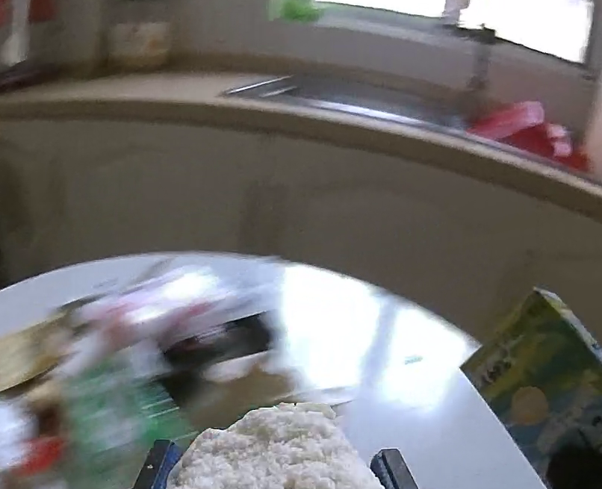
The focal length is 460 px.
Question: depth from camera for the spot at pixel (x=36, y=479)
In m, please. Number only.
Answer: 0.213

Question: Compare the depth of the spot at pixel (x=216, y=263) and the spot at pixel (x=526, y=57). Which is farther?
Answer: spot at pixel (x=526, y=57)

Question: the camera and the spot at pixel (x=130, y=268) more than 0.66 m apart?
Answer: Nope.

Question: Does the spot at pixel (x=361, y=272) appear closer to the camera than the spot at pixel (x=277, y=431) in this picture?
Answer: Nope.

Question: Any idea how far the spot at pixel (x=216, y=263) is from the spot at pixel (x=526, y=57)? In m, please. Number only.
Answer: 1.062

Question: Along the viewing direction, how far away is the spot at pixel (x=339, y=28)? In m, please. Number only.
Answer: 1.144

